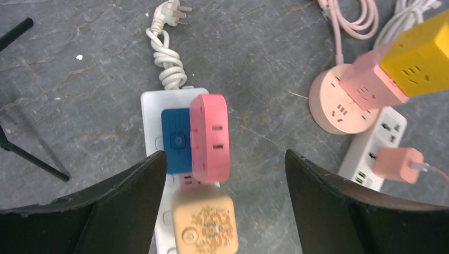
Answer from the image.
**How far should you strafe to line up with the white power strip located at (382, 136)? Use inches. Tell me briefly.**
8.9 inches right, more or less.

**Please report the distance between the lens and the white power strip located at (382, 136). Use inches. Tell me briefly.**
Depth: 12.9 inches.

